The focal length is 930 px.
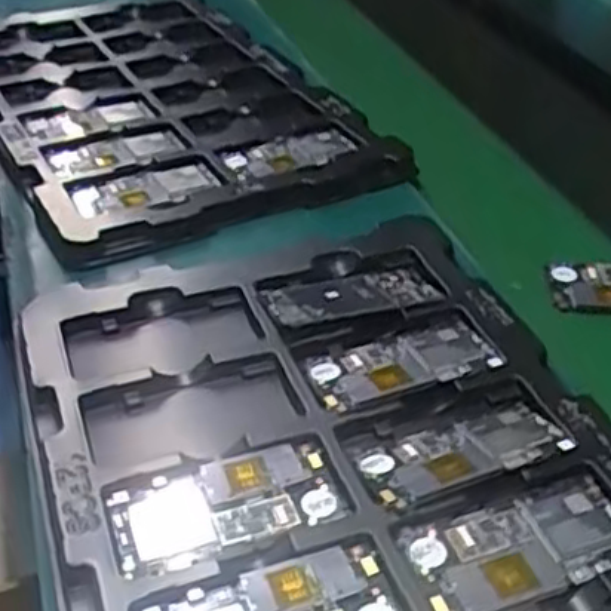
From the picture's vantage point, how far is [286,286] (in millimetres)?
684

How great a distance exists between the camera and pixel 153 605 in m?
0.472

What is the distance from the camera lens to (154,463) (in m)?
0.553

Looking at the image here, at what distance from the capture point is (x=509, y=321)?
659 mm

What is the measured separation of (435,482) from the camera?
20.92 inches

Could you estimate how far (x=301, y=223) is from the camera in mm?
791

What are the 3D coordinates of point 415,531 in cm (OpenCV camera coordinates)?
(6.1, 12.4, 50.7)

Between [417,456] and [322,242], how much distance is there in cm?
25.2

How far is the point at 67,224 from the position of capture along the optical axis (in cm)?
76.0

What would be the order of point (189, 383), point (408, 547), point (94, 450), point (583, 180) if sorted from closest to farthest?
point (408, 547) < point (94, 450) < point (189, 383) < point (583, 180)

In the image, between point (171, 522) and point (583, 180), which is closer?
point (171, 522)

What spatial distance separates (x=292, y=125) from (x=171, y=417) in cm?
42.5

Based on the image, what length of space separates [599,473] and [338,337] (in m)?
0.199

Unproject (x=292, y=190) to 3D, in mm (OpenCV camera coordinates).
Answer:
(-11, -101, 814)

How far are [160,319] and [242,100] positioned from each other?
1.280ft

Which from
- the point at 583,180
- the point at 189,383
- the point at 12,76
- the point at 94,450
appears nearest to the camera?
the point at 94,450

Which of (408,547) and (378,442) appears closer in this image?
(408,547)

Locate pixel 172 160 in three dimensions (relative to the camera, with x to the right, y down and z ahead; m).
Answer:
(-0.121, -0.132, 0.851)

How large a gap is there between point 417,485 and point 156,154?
461 mm

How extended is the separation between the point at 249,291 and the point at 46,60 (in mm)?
540

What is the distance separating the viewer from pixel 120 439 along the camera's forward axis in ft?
1.889

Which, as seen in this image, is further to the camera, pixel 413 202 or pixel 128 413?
pixel 413 202

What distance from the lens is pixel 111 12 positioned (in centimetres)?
119.6
